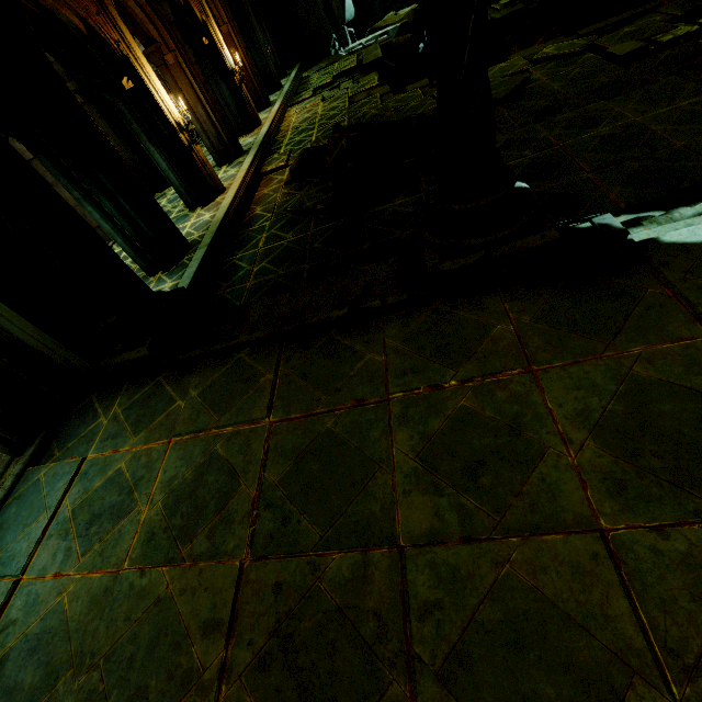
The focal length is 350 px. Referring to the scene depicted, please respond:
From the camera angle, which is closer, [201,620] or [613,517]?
[613,517]

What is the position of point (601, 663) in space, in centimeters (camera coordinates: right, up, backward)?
(111, -138, -155)

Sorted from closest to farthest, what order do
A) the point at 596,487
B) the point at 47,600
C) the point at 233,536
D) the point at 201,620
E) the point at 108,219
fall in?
the point at 596,487, the point at 201,620, the point at 233,536, the point at 47,600, the point at 108,219

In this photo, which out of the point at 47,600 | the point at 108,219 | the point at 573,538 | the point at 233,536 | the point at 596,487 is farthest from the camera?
the point at 108,219

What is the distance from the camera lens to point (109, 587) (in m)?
2.67

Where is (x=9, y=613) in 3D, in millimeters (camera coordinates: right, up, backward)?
(-2747, -2112, -2822)

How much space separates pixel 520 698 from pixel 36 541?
3942 mm

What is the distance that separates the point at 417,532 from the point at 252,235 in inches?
286

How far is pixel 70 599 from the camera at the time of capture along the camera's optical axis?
2.71m

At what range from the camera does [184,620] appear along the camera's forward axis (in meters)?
2.29

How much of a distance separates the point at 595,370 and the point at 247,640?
9.35 ft

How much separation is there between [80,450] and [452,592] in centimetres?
407

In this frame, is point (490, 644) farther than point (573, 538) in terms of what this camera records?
No

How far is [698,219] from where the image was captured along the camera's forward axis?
3.07m

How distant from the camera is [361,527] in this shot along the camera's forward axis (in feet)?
7.68

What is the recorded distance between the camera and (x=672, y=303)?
2.56m

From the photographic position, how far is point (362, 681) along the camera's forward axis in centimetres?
182

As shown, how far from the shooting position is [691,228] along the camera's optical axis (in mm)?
2879

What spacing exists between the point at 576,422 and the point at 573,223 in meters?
2.18

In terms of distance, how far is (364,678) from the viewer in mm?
1825

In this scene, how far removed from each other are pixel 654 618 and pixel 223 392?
11.3ft

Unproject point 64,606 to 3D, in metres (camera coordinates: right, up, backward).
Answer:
(-2.20, -1.96, -2.70)

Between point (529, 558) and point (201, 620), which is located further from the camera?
point (201, 620)
